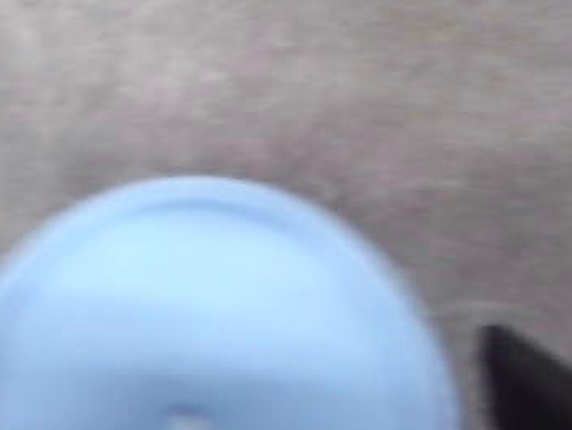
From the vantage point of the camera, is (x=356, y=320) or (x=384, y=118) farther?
(x=384, y=118)

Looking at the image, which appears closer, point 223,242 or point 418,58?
point 223,242

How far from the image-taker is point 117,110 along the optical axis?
212 millimetres

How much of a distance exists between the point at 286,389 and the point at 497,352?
5.1 cm

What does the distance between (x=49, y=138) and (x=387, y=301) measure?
15.4 centimetres

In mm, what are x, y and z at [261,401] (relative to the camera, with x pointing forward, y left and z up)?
(81, 3, -20)

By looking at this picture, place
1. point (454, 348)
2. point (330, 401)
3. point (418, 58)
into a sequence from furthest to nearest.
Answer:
point (418, 58) → point (454, 348) → point (330, 401)

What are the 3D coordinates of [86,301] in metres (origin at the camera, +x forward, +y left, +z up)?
(0.085, 0.023, -0.010)

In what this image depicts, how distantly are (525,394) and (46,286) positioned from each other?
68mm

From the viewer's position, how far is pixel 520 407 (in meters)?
0.111

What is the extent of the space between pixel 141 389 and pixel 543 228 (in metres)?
0.138

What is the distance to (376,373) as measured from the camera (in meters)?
0.081

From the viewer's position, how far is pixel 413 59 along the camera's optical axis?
20.8 cm

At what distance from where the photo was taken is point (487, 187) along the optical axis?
0.197 meters

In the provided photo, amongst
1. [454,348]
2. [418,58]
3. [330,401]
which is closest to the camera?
[330,401]

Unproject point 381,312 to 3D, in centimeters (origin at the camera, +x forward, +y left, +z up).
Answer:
(8.3, -1.0, -1.1)

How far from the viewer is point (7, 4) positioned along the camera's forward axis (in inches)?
8.87

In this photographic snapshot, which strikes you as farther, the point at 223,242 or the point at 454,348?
the point at 454,348

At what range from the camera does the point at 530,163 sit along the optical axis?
19.7cm

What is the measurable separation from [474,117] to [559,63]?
28 millimetres

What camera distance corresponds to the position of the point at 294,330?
8.2 cm

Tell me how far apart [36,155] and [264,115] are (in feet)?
0.219

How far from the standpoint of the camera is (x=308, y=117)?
20.6 centimetres
